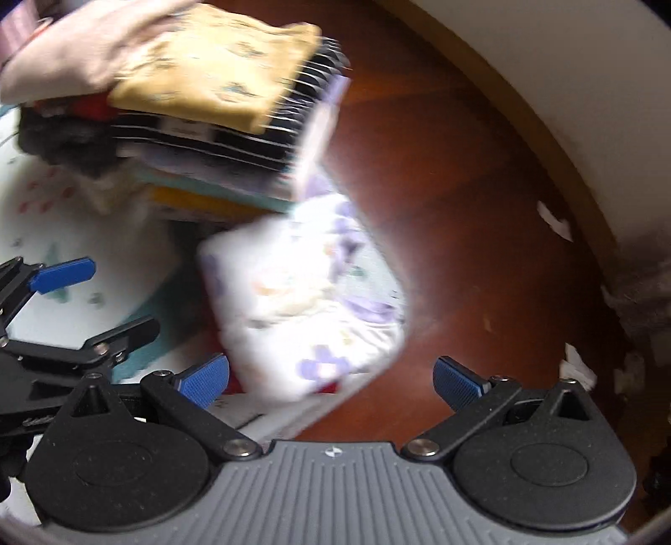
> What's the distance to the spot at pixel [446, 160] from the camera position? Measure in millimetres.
About 574 mm.
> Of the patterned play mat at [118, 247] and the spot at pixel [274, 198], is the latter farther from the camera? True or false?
false
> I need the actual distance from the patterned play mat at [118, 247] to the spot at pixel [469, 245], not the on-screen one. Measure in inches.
Close to 22.3 in.
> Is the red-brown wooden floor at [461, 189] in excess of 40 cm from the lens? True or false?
true
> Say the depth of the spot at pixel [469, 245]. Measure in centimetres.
Somewhere near 52.1 cm.
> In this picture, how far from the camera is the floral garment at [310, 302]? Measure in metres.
About 0.273 m from the camera.
